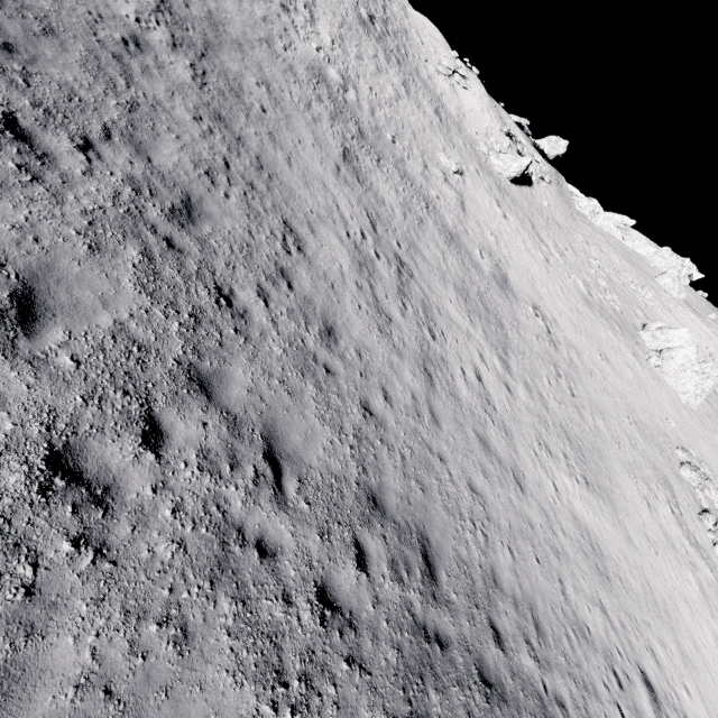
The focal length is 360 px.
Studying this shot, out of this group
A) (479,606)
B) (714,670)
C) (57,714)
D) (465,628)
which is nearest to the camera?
(57,714)

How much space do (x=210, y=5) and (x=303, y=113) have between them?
15.7 ft

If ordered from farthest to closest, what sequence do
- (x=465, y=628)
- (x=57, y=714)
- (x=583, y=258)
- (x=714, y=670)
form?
1. (x=583, y=258)
2. (x=714, y=670)
3. (x=465, y=628)
4. (x=57, y=714)

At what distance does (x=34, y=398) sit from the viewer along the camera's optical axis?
14.3 ft

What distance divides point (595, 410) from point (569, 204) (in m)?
32.6

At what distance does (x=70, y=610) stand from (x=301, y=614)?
2.88 m

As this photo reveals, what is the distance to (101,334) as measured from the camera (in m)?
5.29

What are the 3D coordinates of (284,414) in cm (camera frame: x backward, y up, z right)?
(-691, -107, -144)

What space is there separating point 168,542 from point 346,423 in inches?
163

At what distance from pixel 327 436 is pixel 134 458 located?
3.51 m

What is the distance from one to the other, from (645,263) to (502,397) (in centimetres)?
4650

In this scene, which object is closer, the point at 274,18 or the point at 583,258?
the point at 274,18

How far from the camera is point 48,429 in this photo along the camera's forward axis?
14.2ft

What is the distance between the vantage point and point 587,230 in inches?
1639

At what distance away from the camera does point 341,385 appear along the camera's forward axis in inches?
336

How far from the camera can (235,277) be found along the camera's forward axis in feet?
25.8

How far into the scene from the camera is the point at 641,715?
390 inches

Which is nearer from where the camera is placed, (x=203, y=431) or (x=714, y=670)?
(x=203, y=431)

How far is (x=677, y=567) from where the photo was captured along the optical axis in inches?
602

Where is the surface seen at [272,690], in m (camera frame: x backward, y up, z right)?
(-4.52, -4.17, -1.09)

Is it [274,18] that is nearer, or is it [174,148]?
[174,148]

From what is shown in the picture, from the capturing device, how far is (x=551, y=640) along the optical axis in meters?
9.09

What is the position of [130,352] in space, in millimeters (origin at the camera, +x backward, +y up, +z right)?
(-5453, 94, -3468)
